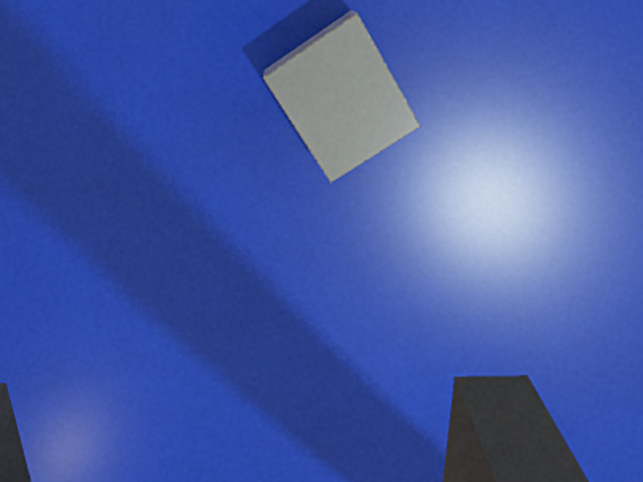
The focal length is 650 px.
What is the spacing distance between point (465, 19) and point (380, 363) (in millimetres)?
182

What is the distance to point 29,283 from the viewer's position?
1.101 ft

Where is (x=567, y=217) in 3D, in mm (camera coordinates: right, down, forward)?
(125, -11, 339)

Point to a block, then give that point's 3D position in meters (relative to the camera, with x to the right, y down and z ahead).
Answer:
(340, 96), at (0.008, -0.061, 0.283)

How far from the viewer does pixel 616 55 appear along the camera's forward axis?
1.020 ft

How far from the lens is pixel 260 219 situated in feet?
1.082

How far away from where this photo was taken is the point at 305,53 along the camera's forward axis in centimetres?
27.6

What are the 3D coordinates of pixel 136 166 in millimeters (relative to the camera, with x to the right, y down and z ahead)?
(-91, -36, 317)

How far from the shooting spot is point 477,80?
311 millimetres

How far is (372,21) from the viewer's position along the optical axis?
299 mm

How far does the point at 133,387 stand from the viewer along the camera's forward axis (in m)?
0.362

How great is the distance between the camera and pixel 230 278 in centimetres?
34.1
